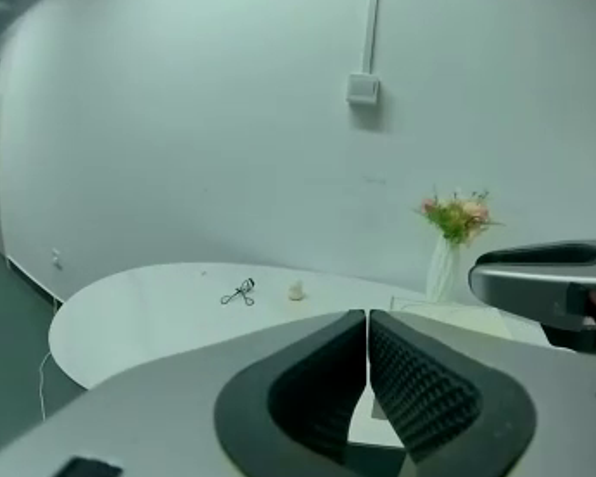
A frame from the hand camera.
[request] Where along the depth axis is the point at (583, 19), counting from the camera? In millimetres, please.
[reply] 323 millimeters
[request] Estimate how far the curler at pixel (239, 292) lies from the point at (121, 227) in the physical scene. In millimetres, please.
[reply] 799 millimeters
